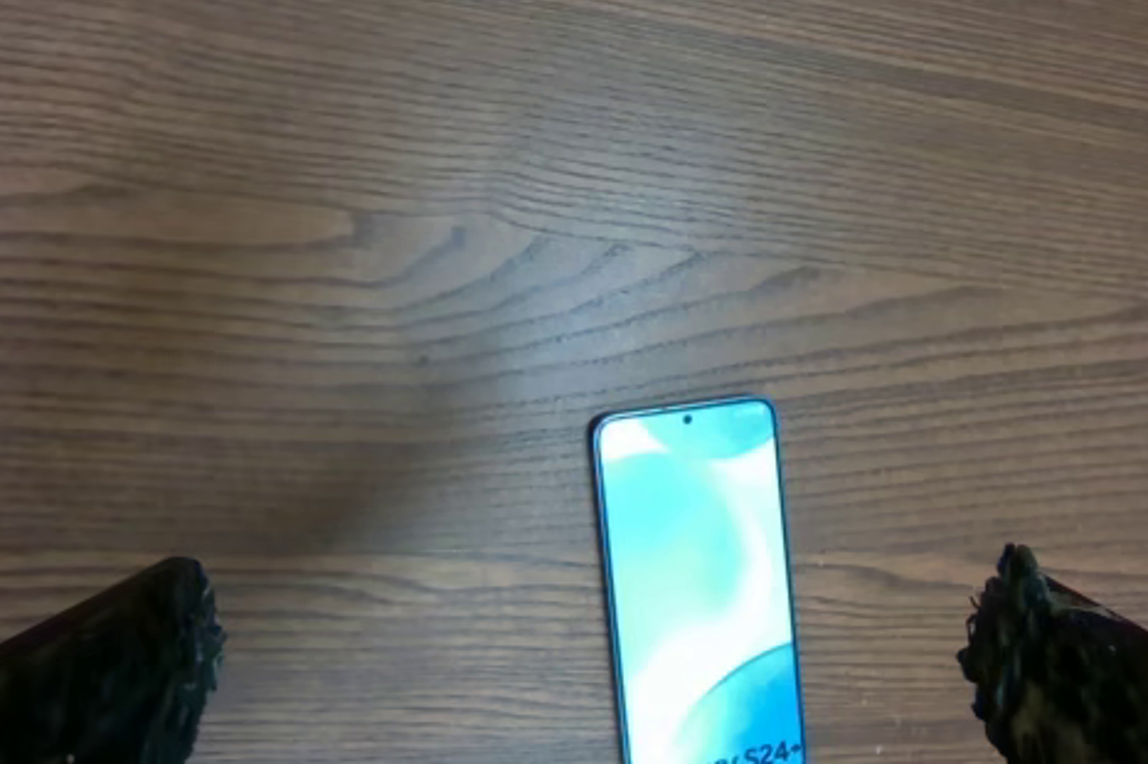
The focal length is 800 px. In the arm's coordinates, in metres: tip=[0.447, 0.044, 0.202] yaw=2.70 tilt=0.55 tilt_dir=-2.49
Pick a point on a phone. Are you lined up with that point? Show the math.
Phone: pixel (688, 464)
Spot straight below the gripper: (453, 427)
Error right in the image ≈ 0.089 m
Error up in the image ≈ -0.015 m
Image right, in the arm's axes = (cos(yaw), sin(yaw)) = (cos(2.70), sin(2.70)) = (-0.904, 0.427)
Image up, in the arm's axes = (-sin(yaw), cos(yaw)) = (-0.427, -0.904)
Move = error right · image right + error up · image up = 0.089 · (-0.904, 0.427) + (-0.015) · (-0.427, -0.904) = (-0.074, 0.052) m
Goal = tip + move = (0.447, 0.044) + (-0.074, 0.052) = (0.373, 0.096) m
Length of the move = √((-0.074)² + 0.052²) = 0.090 m
Lined up (within 0.02 m)? 0.090 ≥ 0.02, so no
